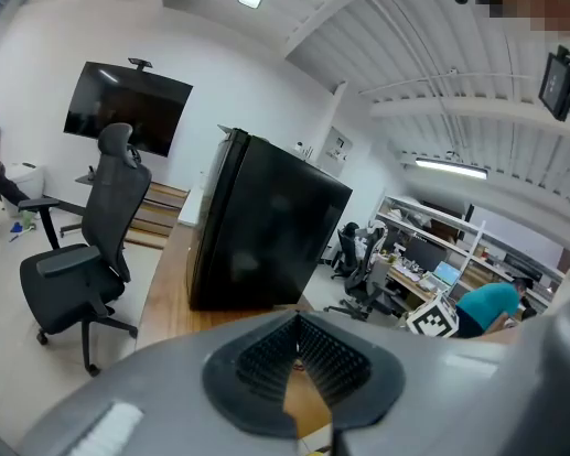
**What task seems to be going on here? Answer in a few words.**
Unclear; perhaps approaching the black appliance

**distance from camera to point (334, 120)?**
Approx. 1.99 m.

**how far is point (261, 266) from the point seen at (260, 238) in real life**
Approx. 0.09 m.

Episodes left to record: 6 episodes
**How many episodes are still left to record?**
There are 6 episodes left to record.

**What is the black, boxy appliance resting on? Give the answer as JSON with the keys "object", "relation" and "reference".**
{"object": "black boxy appliance", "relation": "on", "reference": "wooden surface"}

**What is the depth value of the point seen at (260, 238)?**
Approx. 0.42 m.

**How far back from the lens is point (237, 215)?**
Approx. 0.37 m.

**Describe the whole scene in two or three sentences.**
This is a tilted wide-angle view of a bright office or workshop with white walls and a corrugated ceiling. A black, boxy appliance sits on a wooden surface, with an office chair to its left and a dark screen on the wall behind. On the right, a person in a teal top leans over near cluttered desks and shelves, and the dark jaws of a gripper show at the bottom.

